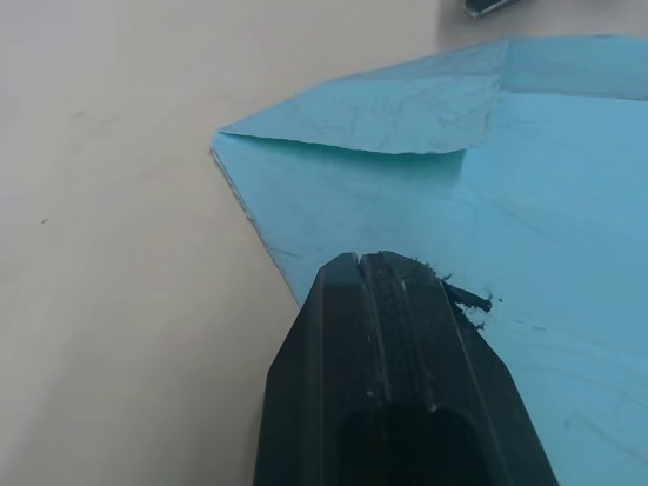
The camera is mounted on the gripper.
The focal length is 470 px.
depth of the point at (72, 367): 0.10 meters
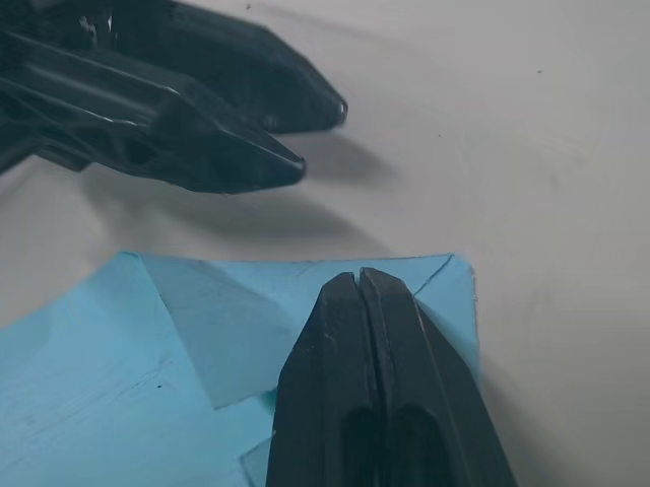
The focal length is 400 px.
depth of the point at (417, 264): 0.11 meters
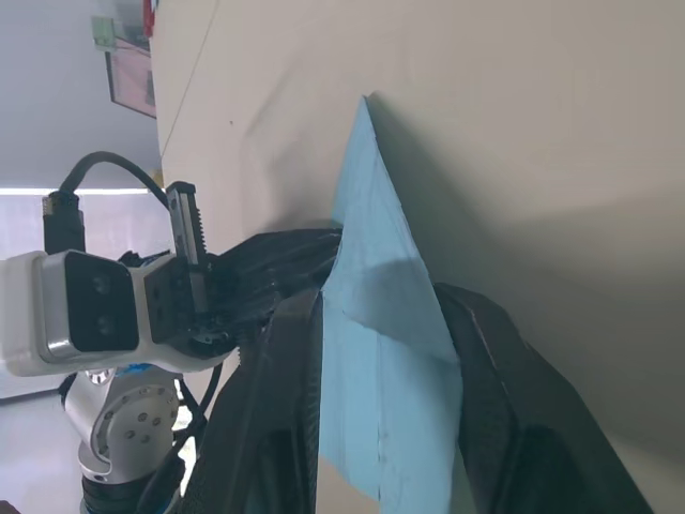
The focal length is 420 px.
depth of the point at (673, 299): 0.07 meters
